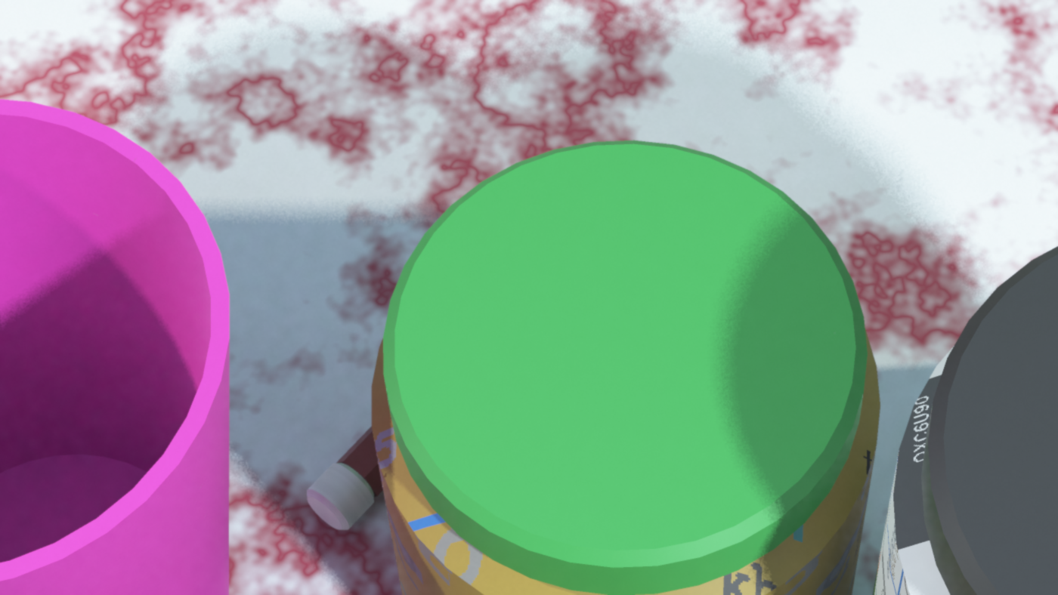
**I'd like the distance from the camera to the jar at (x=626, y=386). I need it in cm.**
45.7 cm

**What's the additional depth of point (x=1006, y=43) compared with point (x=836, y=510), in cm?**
13.8 cm

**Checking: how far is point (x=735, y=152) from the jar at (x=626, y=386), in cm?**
14.5 cm

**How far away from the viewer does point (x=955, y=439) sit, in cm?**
40.3 cm

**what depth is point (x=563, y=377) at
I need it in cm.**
45.8 cm

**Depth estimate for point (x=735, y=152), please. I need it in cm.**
59.2 cm

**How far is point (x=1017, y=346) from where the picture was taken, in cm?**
41.0 cm

